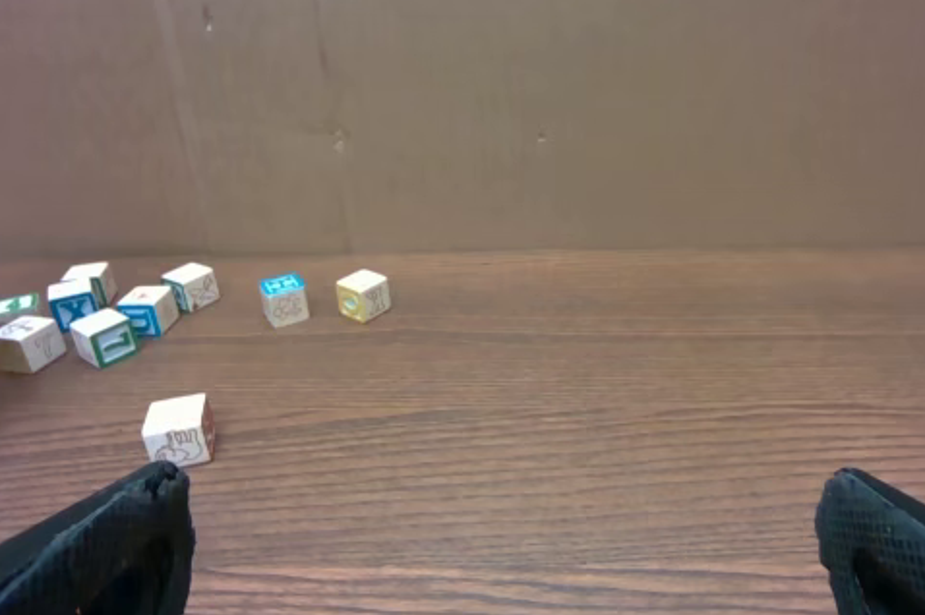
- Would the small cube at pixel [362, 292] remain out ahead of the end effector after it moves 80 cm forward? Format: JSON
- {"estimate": false}
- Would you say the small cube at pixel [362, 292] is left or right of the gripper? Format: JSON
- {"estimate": "left"}
